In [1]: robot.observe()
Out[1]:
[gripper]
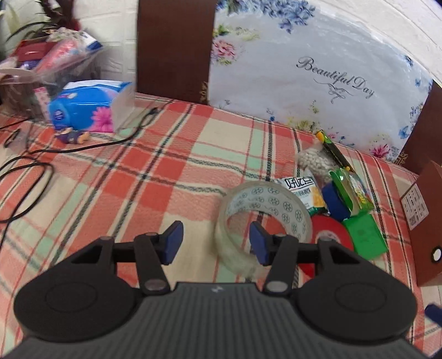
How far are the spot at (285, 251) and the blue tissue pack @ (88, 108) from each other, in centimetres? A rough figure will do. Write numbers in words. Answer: Thirty-one centimetres
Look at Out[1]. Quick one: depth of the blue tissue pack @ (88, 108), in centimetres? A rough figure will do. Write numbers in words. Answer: Twenty-five centimetres
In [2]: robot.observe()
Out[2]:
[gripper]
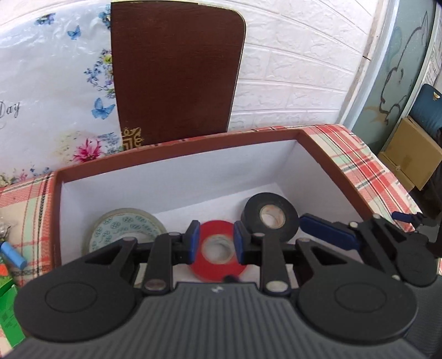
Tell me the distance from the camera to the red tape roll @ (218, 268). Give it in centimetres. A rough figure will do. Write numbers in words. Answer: Twenty centimetres
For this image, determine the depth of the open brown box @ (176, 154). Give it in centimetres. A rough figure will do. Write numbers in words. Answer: Nineteen centimetres
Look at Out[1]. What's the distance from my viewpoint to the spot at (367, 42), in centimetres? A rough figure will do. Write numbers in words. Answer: Twenty-three centimetres
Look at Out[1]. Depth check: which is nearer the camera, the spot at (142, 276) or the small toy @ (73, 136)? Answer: The spot at (142, 276)
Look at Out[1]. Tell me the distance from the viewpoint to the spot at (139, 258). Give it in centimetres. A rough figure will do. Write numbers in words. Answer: Eight centimetres
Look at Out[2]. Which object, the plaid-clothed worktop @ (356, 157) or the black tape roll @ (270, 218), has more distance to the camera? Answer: The plaid-clothed worktop
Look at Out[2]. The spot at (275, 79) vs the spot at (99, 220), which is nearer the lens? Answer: The spot at (99, 220)
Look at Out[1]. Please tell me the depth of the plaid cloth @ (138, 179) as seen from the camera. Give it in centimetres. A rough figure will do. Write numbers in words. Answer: Twenty-three centimetres
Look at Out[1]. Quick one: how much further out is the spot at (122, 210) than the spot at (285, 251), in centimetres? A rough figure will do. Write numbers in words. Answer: Twelve centimetres
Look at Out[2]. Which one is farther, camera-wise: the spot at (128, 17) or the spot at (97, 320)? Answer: The spot at (128, 17)
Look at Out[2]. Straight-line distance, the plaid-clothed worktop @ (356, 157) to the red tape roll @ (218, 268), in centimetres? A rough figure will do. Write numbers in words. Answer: Forty-four centimetres
